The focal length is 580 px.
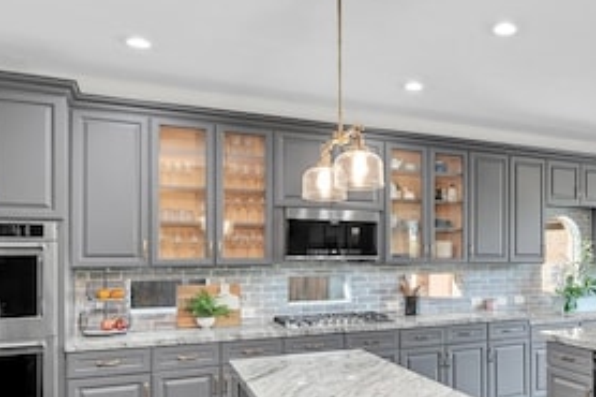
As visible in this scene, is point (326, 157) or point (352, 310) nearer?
point (326, 157)

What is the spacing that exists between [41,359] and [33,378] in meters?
0.12

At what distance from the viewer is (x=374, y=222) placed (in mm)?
4796

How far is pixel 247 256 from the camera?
458 cm

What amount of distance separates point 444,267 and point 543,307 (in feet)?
4.07

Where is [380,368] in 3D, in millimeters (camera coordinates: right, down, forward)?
(380, 776, 2616)

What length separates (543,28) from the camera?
10.2ft

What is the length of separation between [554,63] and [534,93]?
0.70 metres

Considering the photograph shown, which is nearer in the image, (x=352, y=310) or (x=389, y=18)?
(x=389, y=18)

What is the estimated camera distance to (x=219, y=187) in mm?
4551

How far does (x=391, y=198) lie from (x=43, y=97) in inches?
96.5

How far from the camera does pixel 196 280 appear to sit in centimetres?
476

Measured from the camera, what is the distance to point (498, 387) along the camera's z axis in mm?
4711

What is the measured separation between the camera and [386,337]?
443 cm

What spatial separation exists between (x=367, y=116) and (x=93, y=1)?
2477mm

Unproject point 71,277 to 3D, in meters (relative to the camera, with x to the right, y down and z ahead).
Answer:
(-1.46, 0.57, 4.50)

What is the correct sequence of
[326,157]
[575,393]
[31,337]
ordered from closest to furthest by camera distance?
[326,157]
[575,393]
[31,337]

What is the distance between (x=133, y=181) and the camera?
4380 mm

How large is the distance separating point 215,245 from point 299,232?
1.99 feet

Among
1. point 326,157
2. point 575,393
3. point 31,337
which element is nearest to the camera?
point 326,157

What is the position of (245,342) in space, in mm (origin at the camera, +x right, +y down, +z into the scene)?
(-321, 987, 4129)

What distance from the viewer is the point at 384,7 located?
120 inches

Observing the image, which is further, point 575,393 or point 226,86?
point 226,86
